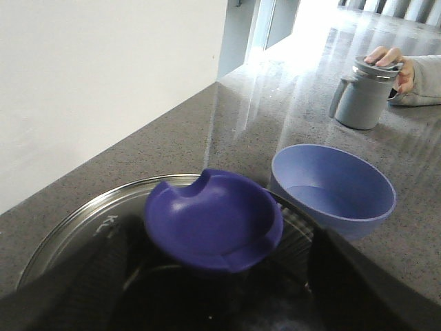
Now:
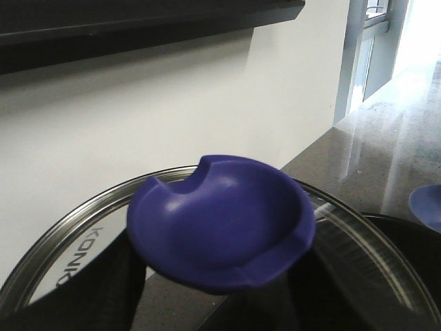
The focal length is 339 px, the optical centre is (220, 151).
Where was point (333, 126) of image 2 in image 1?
[218, 81]
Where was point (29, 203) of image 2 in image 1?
out of view
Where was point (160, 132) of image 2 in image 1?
out of view
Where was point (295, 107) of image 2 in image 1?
[164, 49]
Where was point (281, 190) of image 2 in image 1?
moved
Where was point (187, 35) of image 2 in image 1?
out of view
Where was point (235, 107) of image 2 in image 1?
[58, 32]
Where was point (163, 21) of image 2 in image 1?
out of view
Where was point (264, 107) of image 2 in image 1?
[114, 42]
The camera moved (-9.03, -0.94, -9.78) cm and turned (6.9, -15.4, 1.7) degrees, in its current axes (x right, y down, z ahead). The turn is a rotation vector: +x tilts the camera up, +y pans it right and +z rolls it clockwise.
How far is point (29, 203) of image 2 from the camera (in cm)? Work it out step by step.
Match in image 1: out of view, so can't triangulate
Depth ~ 28.8 cm
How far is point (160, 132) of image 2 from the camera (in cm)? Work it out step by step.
Match in image 1: out of view, so can't triangulate
Depth ~ 39.1 cm
